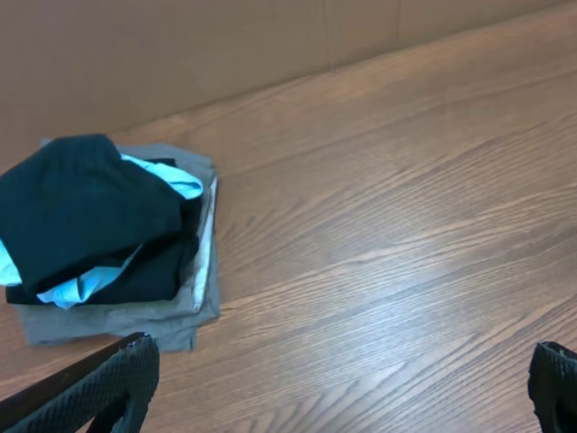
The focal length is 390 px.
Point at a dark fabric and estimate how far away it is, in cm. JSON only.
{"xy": [76, 205], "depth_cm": 42.2}
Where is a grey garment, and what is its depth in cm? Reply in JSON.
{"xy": [170, 319], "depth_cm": 52.5}
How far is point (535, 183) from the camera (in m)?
0.640
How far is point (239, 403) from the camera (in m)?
0.509
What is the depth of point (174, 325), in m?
0.529
